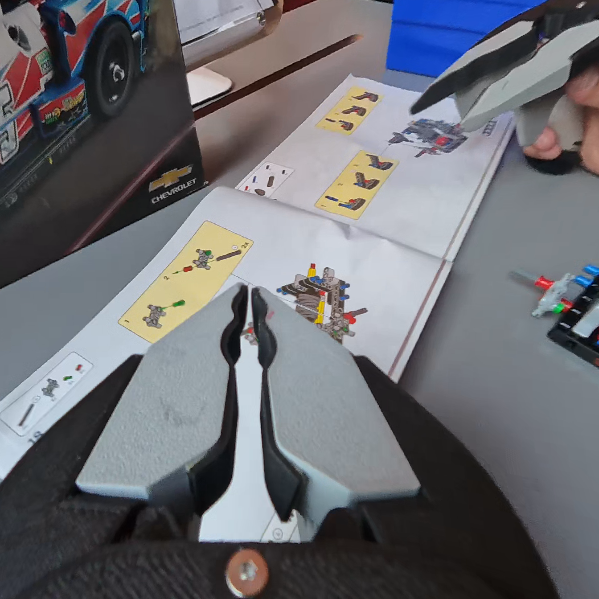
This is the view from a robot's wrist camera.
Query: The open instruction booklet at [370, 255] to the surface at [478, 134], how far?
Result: That's roughly 0.223 m.
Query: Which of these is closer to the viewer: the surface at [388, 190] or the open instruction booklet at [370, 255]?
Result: The open instruction booklet at [370, 255] sits closer.
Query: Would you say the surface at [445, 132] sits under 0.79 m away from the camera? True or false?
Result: true
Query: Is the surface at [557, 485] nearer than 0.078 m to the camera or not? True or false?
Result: false
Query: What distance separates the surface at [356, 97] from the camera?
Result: Roughly 0.445 m.
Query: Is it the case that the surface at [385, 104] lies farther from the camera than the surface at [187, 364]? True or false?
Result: true
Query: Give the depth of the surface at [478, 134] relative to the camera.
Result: It's about 0.398 m away.
